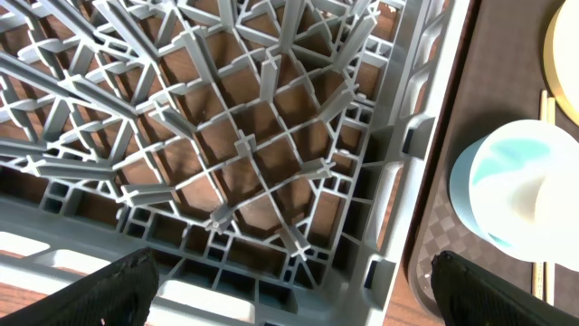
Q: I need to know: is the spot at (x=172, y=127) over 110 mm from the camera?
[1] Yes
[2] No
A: 1
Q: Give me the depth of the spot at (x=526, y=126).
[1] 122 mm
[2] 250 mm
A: 2
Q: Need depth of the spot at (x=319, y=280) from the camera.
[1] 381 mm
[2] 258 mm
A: 2
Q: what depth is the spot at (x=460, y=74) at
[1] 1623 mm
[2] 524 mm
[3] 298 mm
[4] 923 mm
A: 3
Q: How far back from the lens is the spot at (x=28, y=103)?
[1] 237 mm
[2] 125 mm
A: 1
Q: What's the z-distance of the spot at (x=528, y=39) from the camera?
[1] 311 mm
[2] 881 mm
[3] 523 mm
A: 1
